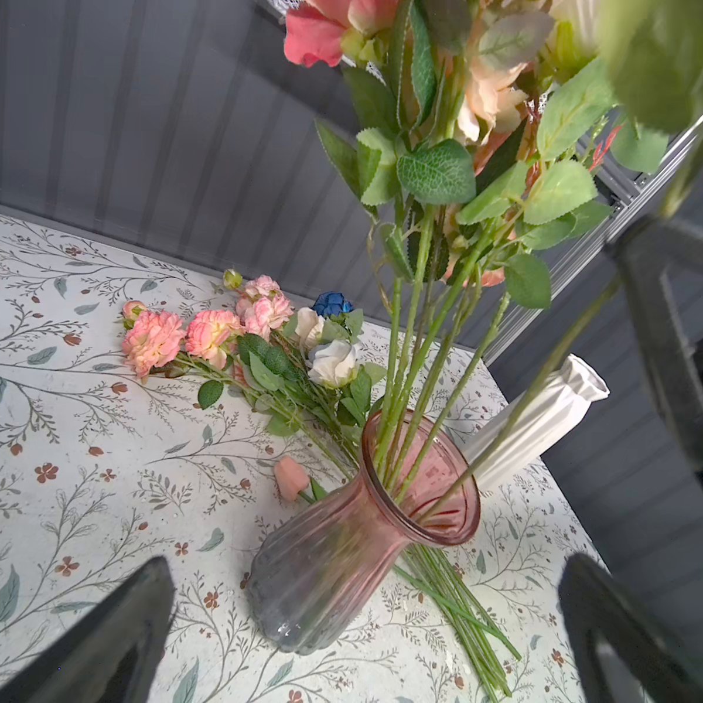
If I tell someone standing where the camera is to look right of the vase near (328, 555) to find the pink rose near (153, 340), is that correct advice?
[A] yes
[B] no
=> B
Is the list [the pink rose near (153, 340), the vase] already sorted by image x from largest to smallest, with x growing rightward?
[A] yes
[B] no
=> B
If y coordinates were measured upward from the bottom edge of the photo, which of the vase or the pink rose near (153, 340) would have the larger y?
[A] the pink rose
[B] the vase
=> A
